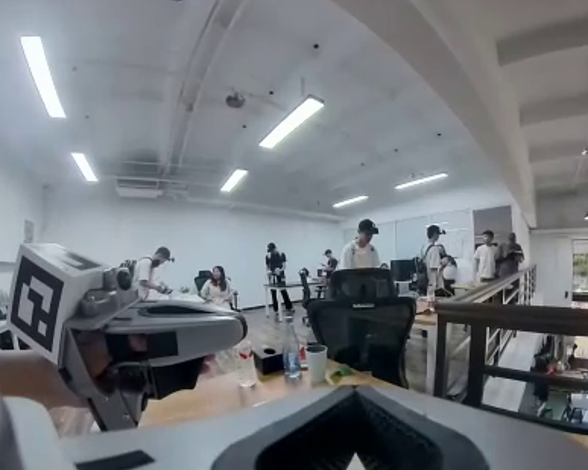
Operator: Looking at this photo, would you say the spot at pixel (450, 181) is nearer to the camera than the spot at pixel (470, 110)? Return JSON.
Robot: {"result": false}
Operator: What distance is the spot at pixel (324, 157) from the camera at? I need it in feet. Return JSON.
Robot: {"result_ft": 15.8}
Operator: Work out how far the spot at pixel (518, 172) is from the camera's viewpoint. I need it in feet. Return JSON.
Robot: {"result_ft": 5.8}
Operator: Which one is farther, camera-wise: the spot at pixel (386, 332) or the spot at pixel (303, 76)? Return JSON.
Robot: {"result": "spot at pixel (303, 76)"}
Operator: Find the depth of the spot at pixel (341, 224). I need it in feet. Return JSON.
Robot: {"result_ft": 20.1}
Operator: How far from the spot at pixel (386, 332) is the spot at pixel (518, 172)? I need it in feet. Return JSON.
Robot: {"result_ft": 8.1}
